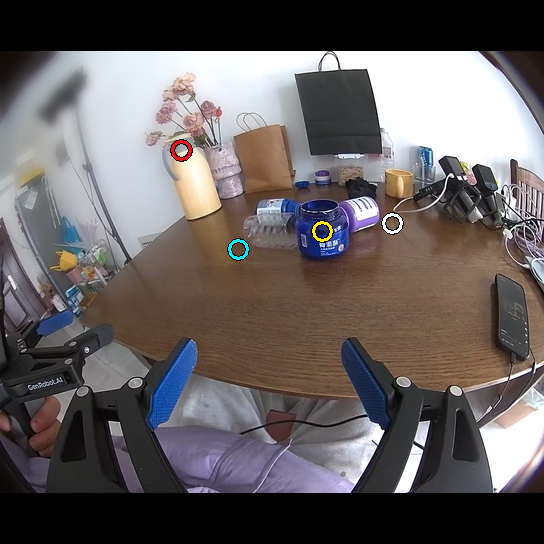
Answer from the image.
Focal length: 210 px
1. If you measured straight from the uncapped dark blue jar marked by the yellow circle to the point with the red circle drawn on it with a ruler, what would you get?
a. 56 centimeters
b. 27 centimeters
a
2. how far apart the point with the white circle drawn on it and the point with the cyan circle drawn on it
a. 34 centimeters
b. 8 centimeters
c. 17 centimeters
a
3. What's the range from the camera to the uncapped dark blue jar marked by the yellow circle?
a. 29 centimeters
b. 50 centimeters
a
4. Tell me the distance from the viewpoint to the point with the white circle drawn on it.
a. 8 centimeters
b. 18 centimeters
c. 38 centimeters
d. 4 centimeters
c
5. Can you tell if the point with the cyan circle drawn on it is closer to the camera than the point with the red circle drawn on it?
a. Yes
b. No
a
